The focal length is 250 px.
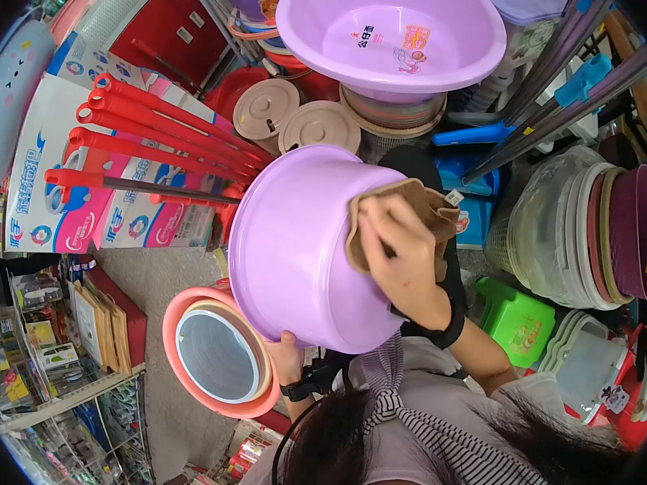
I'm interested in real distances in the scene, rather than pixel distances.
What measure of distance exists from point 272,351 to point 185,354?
36.6cm

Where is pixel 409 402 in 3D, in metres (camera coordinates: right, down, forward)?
(0.102, 0.190, 0.236)

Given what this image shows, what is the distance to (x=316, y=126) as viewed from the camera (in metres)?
0.593

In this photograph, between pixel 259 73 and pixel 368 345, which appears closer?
pixel 368 345

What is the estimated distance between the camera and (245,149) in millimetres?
551

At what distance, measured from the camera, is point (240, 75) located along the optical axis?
79.2 cm

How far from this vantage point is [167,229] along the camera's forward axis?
0.673 metres

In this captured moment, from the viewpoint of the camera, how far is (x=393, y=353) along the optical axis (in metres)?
0.363

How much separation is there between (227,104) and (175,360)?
3.119 ft

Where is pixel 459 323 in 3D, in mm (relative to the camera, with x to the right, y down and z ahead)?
(151, 90, 236)

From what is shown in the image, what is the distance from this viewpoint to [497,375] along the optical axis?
24.4 cm

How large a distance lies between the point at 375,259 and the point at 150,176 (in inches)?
22.66

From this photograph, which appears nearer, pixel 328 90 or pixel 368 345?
pixel 368 345

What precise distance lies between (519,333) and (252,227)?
73.1 cm

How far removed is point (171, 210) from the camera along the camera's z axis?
655mm

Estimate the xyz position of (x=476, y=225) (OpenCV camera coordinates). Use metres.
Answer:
(0.523, -0.057, 0.729)

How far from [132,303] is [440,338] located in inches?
57.41

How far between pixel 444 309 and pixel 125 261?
1445 millimetres

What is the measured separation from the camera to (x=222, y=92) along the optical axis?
0.828 meters

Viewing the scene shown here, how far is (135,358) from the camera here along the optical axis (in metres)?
1.022
